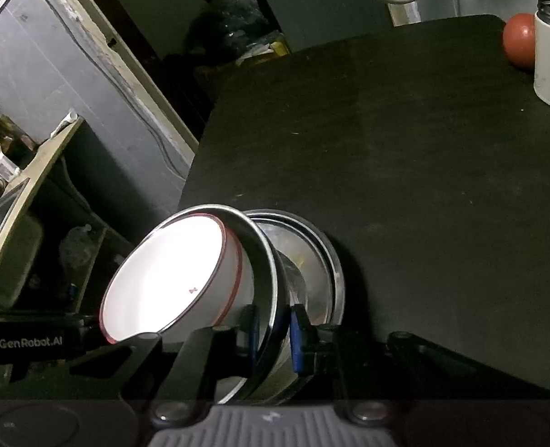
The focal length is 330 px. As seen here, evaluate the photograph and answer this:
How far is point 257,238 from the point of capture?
0.158m

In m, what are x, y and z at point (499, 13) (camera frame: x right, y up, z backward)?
(0.350, 0.331, -0.362)

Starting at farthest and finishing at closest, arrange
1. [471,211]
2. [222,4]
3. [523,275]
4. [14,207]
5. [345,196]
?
[222,4], [14,207], [345,196], [471,211], [523,275]

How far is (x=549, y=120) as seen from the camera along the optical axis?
0.234 metres

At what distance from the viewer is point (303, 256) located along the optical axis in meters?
0.218

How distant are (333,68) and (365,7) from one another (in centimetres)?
70.7

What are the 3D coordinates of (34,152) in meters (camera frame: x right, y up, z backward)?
(-0.844, 0.254, -0.948)

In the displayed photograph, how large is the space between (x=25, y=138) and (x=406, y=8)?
124.7cm

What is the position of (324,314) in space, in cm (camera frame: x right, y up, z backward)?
(2.8, -5.2, -18.8)

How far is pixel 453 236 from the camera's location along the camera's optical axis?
8.73 inches

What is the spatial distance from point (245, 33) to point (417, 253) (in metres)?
1.573

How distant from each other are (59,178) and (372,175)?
1036mm

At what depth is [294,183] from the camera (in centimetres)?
32.0

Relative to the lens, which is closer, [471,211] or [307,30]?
[471,211]

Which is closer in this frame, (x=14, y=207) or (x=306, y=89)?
(x=306, y=89)

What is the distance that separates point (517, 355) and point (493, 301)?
41mm

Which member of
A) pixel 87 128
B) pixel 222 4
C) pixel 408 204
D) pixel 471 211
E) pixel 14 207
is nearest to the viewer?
pixel 471 211

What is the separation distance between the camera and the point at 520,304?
172 millimetres

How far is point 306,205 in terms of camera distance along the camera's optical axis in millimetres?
298

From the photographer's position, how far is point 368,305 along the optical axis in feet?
0.725

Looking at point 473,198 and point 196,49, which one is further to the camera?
point 196,49

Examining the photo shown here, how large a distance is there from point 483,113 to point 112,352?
346 millimetres

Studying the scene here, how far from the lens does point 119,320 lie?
0.499ft
